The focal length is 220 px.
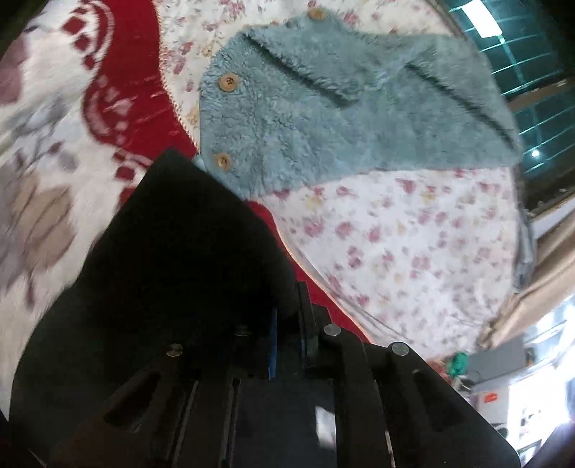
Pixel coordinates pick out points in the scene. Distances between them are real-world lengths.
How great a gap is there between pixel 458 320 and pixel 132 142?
0.917m

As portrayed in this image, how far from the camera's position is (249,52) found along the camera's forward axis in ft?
0.733

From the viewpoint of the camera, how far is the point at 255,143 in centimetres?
26.9

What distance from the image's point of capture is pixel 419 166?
12.40 inches

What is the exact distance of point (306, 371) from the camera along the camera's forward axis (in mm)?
67

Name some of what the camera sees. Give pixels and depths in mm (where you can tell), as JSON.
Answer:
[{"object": "blanket", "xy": [47, 118]}, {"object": "fuzzy teal garment", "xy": [324, 118], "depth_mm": 265}, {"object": "black pants", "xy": [173, 273]}]

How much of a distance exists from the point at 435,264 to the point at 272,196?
0.390m

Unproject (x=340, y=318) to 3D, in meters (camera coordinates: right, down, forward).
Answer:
(0.106, 0.157, 0.393)

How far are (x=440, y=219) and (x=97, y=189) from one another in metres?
0.532

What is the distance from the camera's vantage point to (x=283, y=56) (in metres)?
0.223

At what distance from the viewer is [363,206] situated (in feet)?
1.100

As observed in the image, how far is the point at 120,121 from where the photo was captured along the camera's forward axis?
18.9 centimetres

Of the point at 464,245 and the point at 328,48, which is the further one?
the point at 464,245

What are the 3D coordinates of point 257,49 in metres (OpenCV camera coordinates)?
(-0.037, -0.254, 0.222)

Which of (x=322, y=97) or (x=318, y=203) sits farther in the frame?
(x=318, y=203)

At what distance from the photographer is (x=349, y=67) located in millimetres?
229

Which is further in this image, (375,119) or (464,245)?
(464,245)

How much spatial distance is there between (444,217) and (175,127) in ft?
1.636
